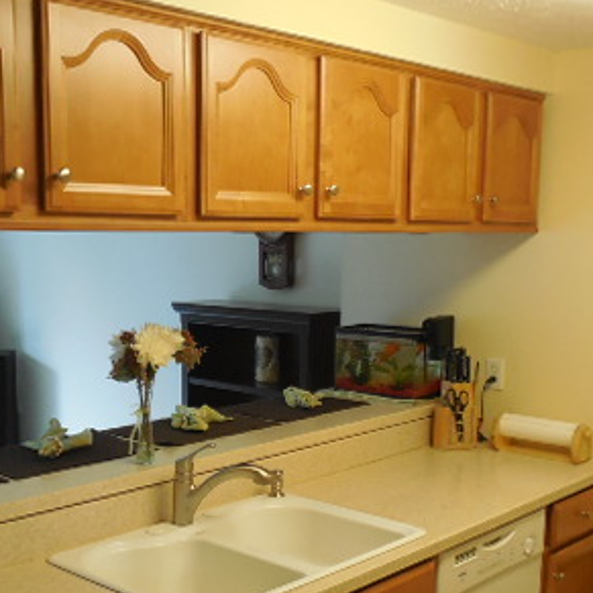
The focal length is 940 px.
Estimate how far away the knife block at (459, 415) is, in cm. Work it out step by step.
Edge pixels: (456, 382), (456, 449)
Physical size ≈ 25.4 cm
Size in pixels = 449 - 382 = 67 px
Depth = focal length · physical size / size in pixels = 940 · 25.4 / 67 = 356.4 cm
